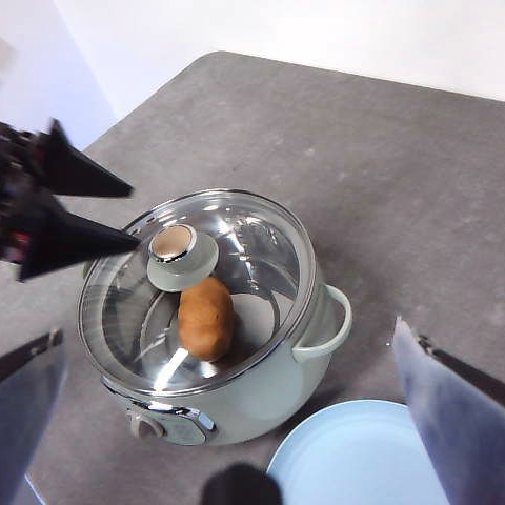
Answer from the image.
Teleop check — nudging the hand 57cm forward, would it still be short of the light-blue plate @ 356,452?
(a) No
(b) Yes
a
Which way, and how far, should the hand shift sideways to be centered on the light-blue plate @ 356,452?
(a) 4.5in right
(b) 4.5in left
a
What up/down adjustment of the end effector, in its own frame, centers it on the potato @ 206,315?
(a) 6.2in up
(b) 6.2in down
b
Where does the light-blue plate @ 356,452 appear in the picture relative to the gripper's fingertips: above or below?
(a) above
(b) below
b
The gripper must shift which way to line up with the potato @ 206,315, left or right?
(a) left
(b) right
a
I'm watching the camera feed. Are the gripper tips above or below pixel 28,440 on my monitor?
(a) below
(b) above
b
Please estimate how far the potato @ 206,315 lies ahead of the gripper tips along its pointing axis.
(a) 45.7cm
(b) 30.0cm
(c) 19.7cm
b
